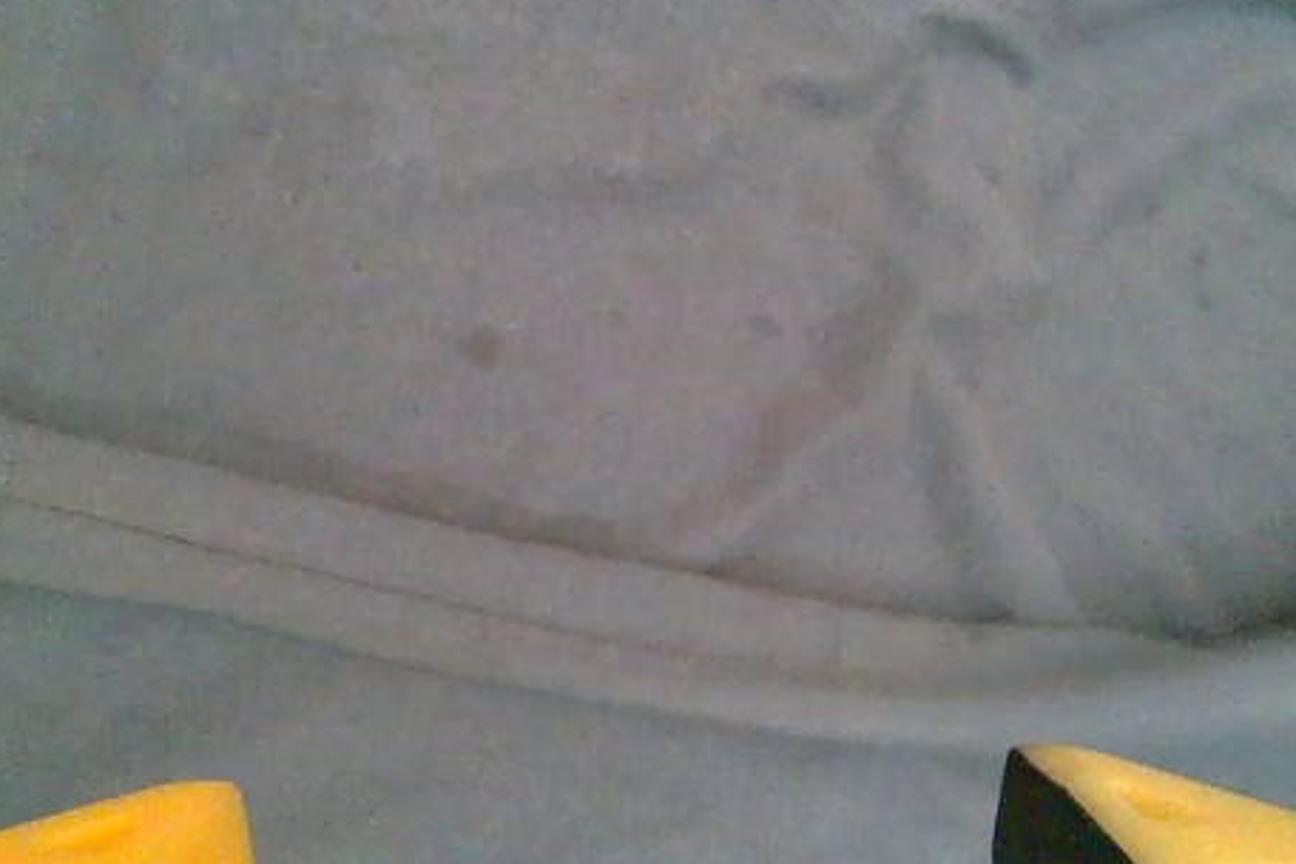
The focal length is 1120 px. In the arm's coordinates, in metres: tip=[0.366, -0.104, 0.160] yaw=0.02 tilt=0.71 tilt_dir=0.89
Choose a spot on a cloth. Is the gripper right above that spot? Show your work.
Cloth: at (635, 288)
Where the gripper would land: (276, 613)
Error right in the picture ≈ 0.081 m
Error up in the picture ≈ 0.070 m
Picture right, in the arm's axes = (cos(yaw), sin(yaw)) = (cos(0.02), sin(0.02)) = (1.000, 0.020)
Picture up, in the arm's axes = (-sin(yaw), cos(yaw)) = (-0.020, 1.000)
Move = error right × picture right + error up × picture up = 0.081 × (1.000, 0.020) + 0.070 × (-0.020, 1.000) = (0.080, 0.072) m
Goal = tip + move = (0.366, -0.104) + (0.080, 0.072) = (0.446, -0.032) m
Distance to move = √(0.080² + 0.072²) = 0.108 m
Lined up (within 0.02 m)? 0.108 ≥ 0.02, so no
